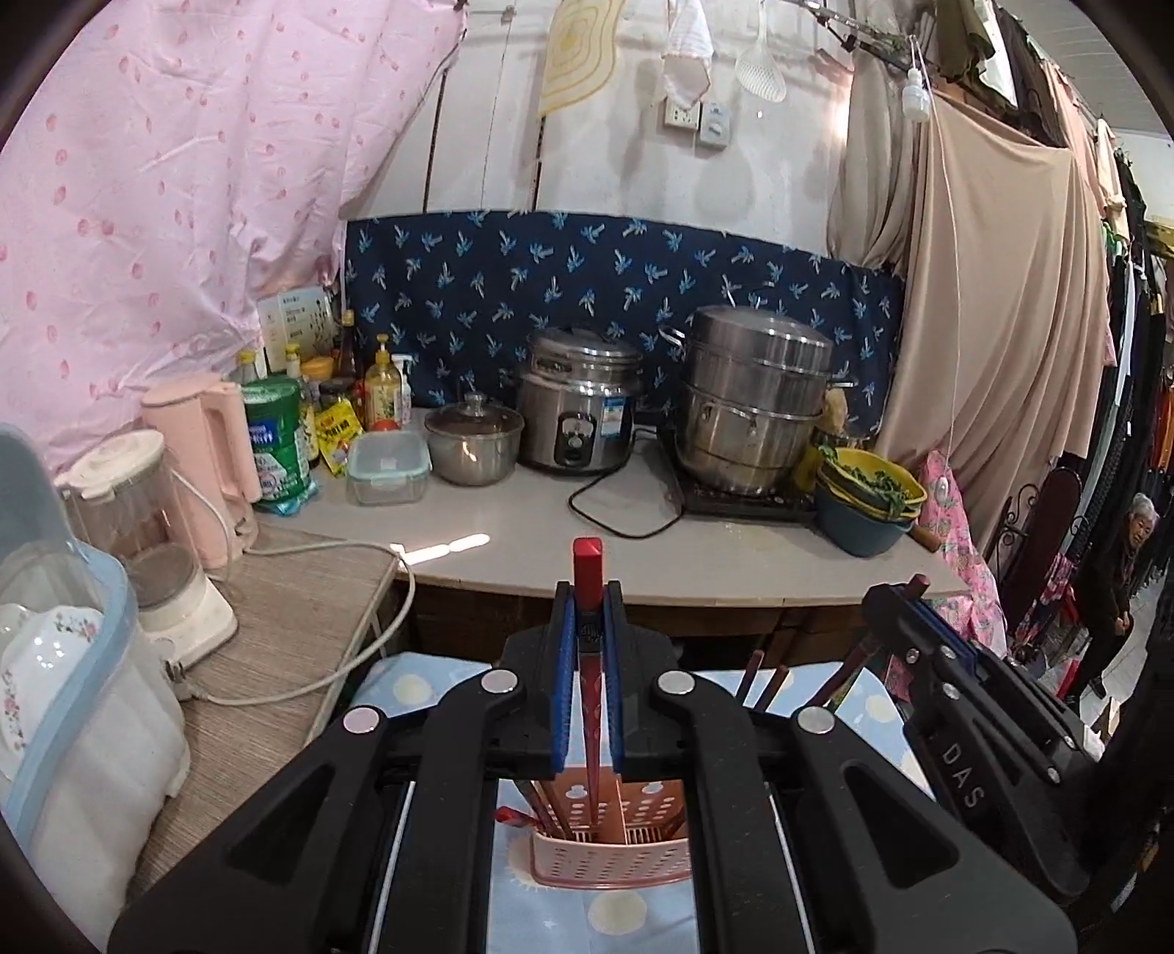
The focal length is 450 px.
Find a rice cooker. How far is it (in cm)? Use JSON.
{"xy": [580, 379], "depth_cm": 80.9}
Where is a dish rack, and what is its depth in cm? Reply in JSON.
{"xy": [621, 853], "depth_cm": 21.9}
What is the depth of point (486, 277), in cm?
97.6
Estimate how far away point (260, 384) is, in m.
0.599
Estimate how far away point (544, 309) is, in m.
1.014
